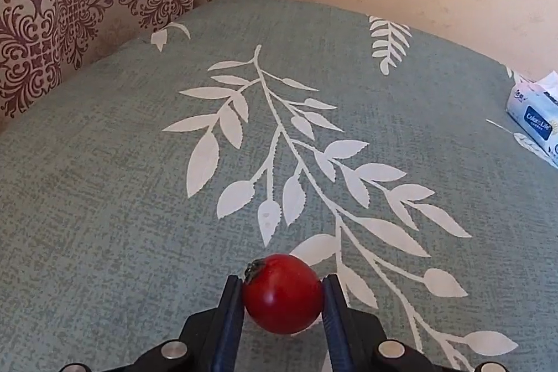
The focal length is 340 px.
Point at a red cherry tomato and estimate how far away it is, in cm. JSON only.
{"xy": [281, 291], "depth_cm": 10.6}
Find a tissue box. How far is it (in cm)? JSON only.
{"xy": [539, 113], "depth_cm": 31.2}
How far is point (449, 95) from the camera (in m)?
0.351
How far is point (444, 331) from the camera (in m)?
0.147
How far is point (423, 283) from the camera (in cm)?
16.7
